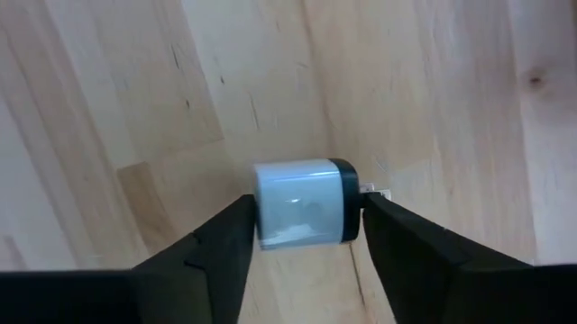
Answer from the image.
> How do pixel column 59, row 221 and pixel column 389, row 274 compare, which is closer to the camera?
pixel column 389, row 274
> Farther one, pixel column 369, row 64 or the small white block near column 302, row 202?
pixel column 369, row 64
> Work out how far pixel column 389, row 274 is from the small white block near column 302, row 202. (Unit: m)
0.034 m
